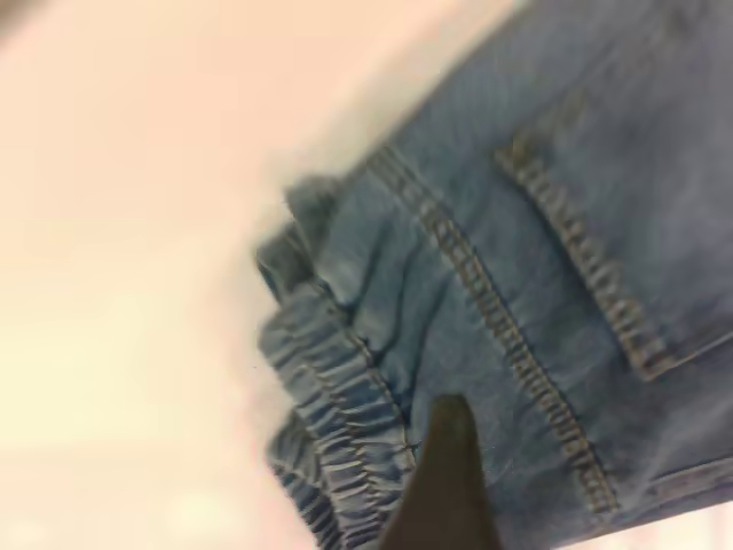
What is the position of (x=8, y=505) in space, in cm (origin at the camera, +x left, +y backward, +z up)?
(15.1, -29.3, -9.2)

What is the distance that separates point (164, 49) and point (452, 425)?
20.1 cm

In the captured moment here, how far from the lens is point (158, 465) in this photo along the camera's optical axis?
28.6cm

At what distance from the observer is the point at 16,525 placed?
29.3 cm

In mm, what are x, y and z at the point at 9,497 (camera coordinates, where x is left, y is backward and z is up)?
(151, -293, -89)

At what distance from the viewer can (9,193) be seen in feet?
0.911

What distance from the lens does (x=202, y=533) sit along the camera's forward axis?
0.940ft

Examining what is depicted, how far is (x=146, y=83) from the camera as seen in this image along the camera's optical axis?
260 mm

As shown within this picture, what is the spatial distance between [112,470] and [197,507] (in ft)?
0.124

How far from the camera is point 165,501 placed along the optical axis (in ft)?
0.941

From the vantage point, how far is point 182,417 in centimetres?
28.3

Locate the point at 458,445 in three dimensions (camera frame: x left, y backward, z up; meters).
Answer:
(-0.013, -0.106, -0.024)

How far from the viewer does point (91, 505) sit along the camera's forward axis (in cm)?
29.0

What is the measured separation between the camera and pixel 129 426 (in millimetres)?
286
